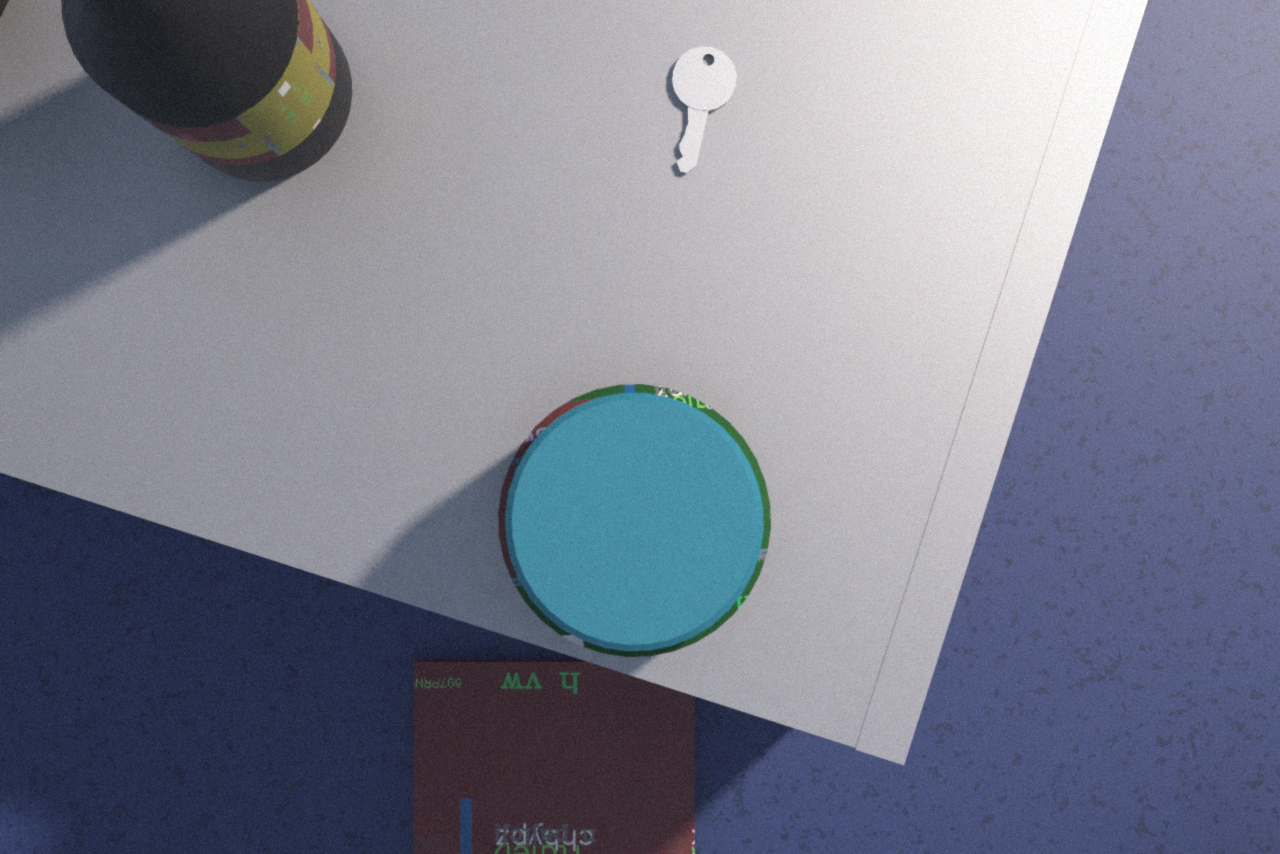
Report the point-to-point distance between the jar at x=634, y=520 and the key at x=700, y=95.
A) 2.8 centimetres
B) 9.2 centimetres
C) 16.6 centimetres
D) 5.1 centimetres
C) 16.6 centimetres
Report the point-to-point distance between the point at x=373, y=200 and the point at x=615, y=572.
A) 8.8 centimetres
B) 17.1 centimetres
B) 17.1 centimetres
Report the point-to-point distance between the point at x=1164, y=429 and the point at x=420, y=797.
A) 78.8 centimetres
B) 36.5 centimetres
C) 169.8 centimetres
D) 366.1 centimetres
B) 36.5 centimetres
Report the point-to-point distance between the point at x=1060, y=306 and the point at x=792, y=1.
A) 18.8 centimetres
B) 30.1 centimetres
B) 30.1 centimetres
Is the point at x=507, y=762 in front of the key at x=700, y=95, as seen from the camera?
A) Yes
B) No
B) No
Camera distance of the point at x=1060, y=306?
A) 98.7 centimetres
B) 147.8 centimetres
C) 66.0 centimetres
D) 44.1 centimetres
A) 98.7 centimetres
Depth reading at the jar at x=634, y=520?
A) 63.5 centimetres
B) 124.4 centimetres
A) 63.5 centimetres
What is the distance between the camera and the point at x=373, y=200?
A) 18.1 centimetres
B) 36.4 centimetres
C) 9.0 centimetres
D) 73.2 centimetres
D) 73.2 centimetres
